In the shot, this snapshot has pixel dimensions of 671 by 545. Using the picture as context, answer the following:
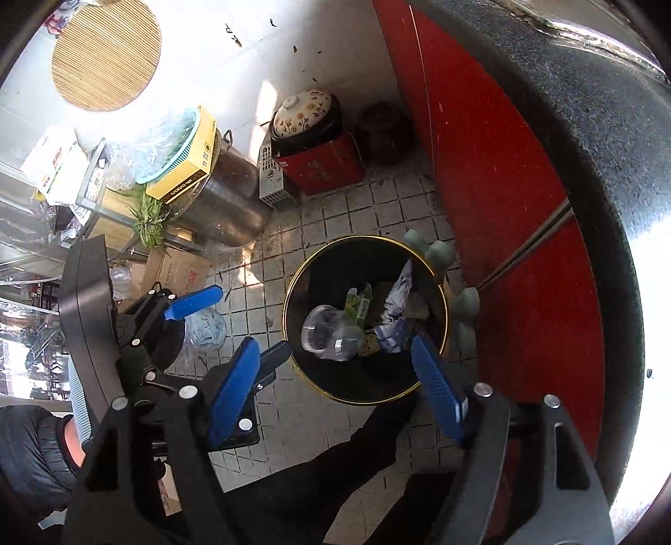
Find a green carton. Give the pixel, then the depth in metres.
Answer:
(359, 306), 0.538 metres

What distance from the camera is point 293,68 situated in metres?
0.660

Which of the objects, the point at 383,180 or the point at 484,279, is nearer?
the point at 484,279

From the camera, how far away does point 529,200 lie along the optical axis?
7.33 inches

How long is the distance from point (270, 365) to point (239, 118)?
1031 mm

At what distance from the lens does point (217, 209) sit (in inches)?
33.26

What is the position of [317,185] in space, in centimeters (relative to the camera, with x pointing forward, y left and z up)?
(96.4, 7.8, 34.8)

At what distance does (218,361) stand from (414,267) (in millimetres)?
1041

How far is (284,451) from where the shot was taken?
85.2cm

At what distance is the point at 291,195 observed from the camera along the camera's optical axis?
0.964 meters

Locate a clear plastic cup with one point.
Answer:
[329,333]

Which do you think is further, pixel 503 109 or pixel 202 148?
pixel 202 148

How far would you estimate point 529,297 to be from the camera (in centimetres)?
23.4

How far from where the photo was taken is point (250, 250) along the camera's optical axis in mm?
1094

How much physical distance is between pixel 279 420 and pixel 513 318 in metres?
0.915

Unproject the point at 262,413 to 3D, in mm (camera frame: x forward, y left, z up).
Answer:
(917, 310, -569)

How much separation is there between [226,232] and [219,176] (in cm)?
27.6

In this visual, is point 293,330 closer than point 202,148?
Yes

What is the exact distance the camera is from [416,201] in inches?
34.59
